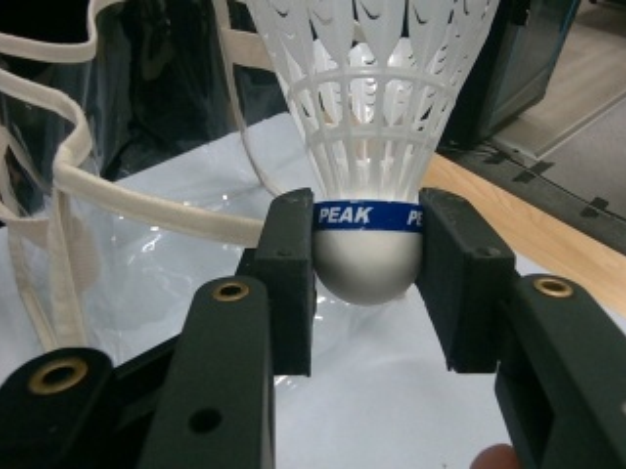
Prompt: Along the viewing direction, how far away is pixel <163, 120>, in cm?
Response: 39.3 cm.

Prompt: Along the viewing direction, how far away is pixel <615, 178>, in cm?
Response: 161.8 cm.

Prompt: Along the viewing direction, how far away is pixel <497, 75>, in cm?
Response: 145.7 cm.

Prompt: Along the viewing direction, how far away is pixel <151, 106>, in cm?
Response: 37.7 cm.

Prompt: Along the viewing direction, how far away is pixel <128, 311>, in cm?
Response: 35.9 cm.

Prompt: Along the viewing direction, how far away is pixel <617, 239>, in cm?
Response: 138.3 cm.

